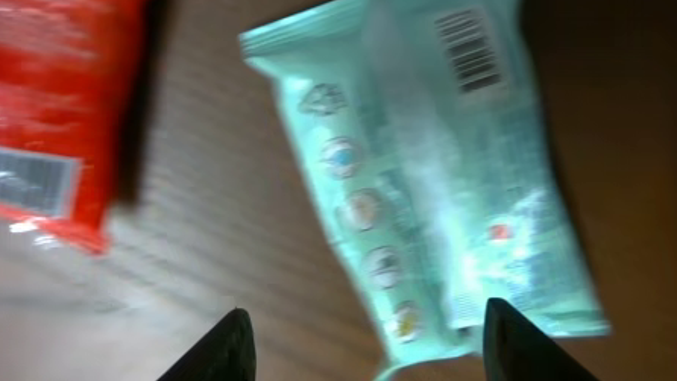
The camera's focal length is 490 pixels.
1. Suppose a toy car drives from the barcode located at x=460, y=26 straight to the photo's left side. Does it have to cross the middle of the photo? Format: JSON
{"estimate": "yes"}
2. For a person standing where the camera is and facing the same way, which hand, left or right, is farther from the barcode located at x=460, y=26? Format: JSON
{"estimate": "left"}
